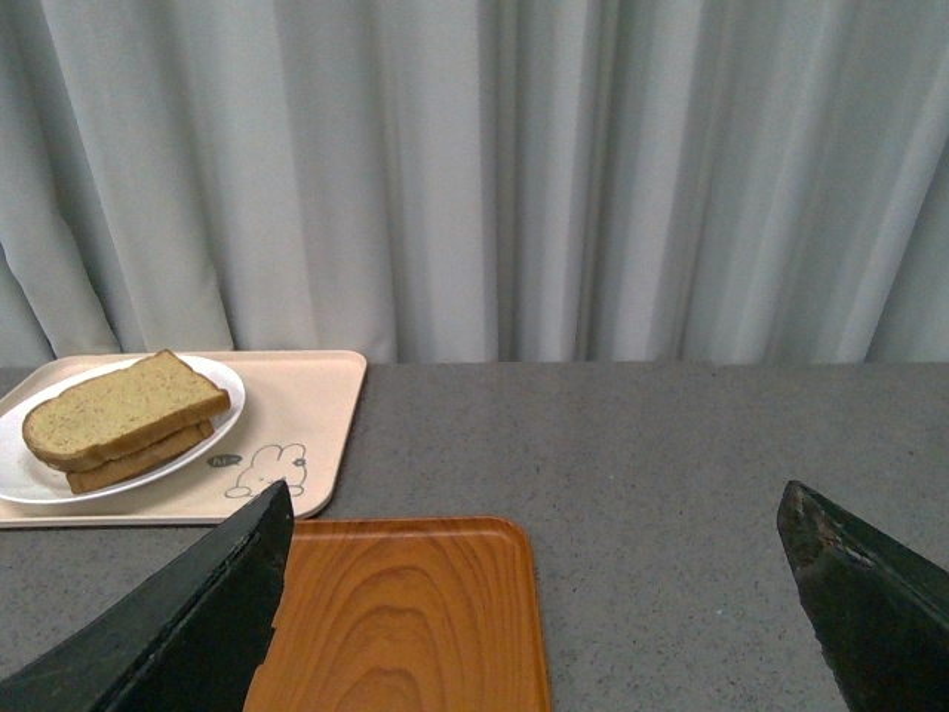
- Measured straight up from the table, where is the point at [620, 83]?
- It's 30.6 centimetres up.
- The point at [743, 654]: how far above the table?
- Its height is 0.0 centimetres.
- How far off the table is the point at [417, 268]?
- Its height is 11.7 centimetres.
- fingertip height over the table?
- The drop is 28.1 centimetres.
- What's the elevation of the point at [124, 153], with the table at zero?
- It's 25.5 centimetres up.
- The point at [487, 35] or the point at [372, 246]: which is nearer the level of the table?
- It's the point at [372, 246].
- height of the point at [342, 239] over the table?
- Its height is 15.9 centimetres.
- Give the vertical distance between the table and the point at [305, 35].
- Its height is 35.2 centimetres.
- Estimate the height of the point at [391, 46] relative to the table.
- It's 34.2 centimetres up.
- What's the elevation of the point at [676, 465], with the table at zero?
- It's 0.0 centimetres up.
